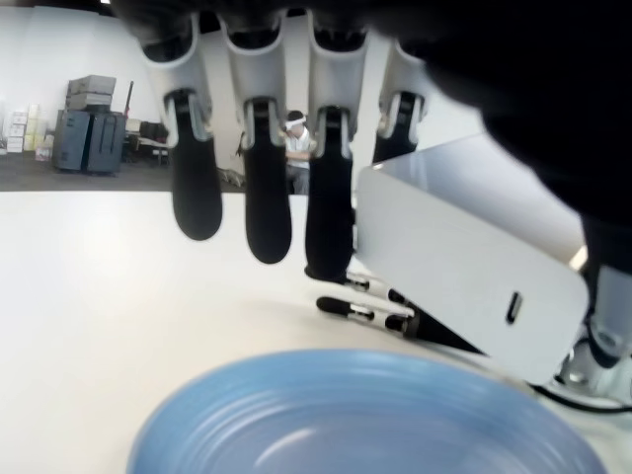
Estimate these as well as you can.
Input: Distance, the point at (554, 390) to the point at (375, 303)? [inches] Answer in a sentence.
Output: Between the point at (554, 390) and the point at (375, 303), the distance is 4.9 inches.
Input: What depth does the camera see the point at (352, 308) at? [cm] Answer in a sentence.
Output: The camera is separated from the point at (352, 308) by 24.5 centimeters.
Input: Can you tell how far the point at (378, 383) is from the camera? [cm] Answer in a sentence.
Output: The range from the camera to the point at (378, 383) is 16.3 centimeters.
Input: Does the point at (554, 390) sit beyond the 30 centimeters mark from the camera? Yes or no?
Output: no
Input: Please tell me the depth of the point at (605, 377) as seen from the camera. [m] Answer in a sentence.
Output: The range from the camera to the point at (605, 377) is 0.158 meters.
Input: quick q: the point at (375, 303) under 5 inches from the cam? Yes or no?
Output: no
